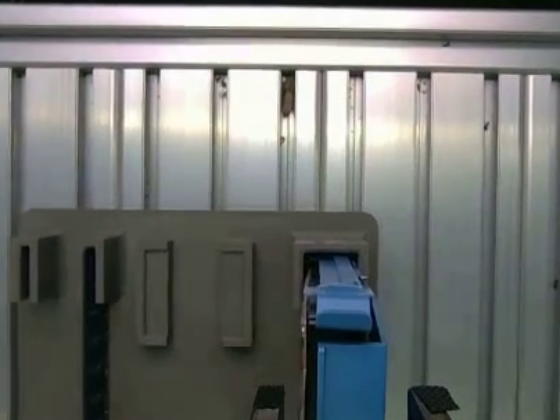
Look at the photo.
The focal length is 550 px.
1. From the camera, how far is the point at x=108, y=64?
The camera is 330 millimetres from the point at x=108, y=64.
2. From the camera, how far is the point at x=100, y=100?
The camera is 330 millimetres from the point at x=100, y=100.
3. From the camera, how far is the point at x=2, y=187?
The camera is 335 millimetres from the point at x=2, y=187.
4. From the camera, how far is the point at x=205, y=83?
The camera is 326 millimetres from the point at x=205, y=83.
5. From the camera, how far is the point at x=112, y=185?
The camera is 331 millimetres from the point at x=112, y=185.
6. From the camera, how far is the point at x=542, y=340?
The camera is 319 millimetres from the point at x=542, y=340.
